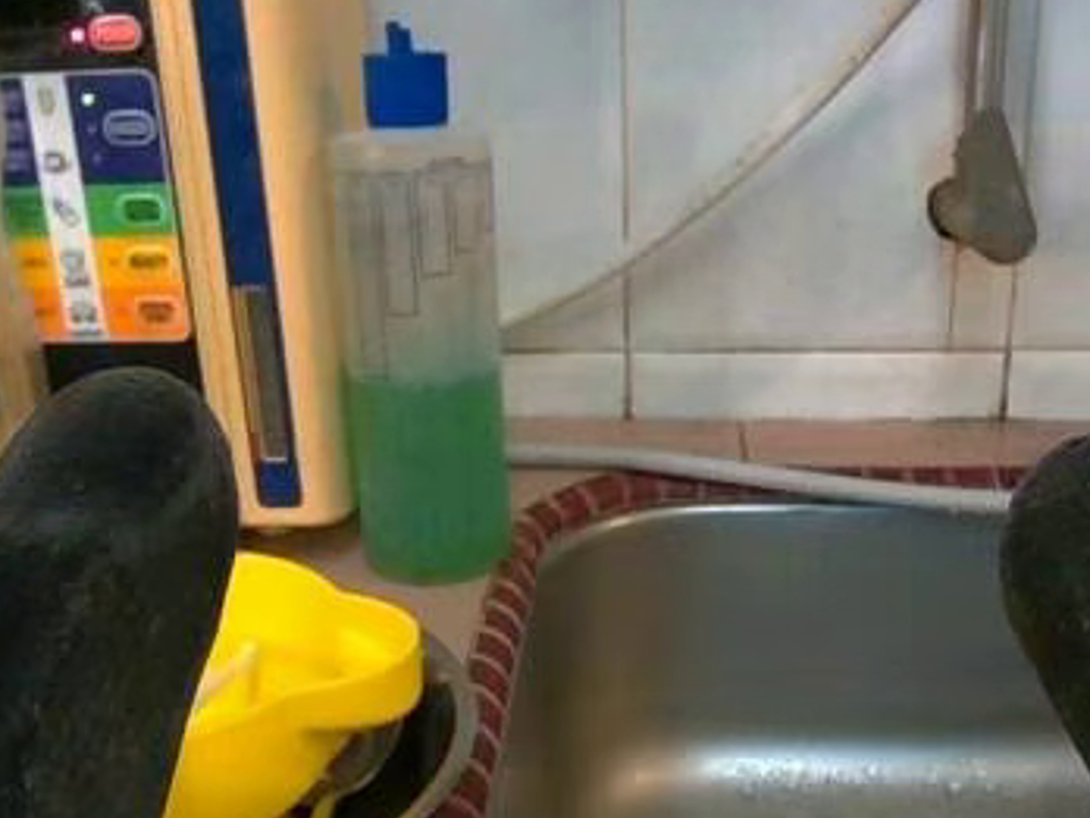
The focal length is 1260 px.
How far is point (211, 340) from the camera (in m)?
0.473
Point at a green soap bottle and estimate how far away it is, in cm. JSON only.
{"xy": [415, 180], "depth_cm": 44.2}
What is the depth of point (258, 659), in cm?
35.8
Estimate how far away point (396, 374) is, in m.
0.463
